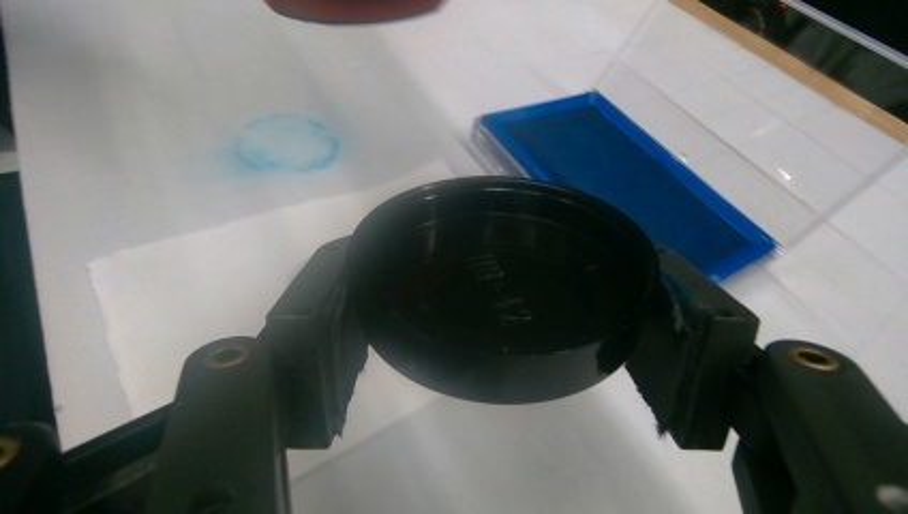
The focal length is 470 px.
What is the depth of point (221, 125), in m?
0.230
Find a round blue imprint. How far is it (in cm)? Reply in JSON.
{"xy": [285, 142], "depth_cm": 23.0}
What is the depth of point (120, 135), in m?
0.215
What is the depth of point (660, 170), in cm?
24.1
